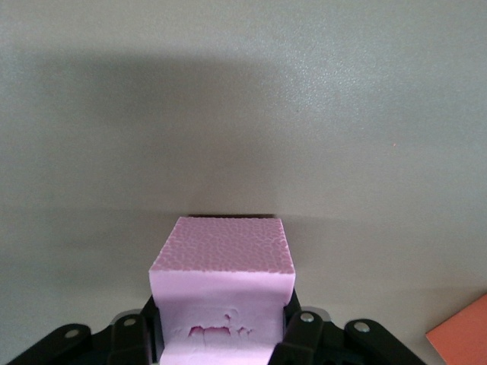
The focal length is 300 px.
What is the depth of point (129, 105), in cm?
15.7
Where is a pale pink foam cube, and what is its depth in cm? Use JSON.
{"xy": [222, 274], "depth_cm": 11.8}
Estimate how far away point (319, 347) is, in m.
0.098
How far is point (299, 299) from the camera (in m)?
0.201
